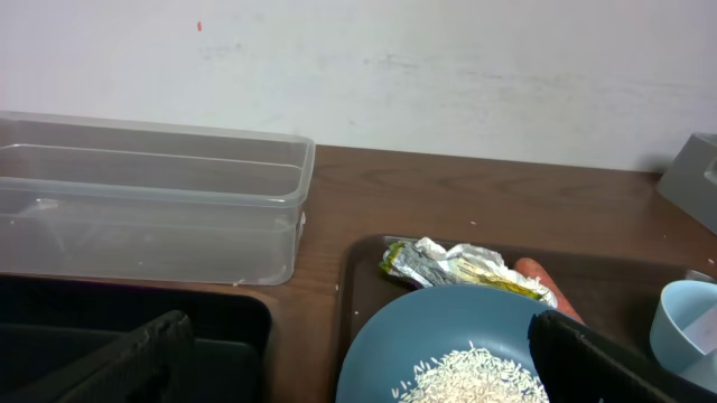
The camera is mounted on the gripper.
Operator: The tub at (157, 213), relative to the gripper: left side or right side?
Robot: Left
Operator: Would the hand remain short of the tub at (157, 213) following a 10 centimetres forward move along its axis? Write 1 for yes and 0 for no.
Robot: 1
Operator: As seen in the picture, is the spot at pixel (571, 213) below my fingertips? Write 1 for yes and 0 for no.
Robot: 0
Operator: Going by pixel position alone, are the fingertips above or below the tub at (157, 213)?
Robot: Below
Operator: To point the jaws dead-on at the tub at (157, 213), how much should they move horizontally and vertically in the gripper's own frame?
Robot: Left by 15.8 centimetres, down by 5.9 centimetres
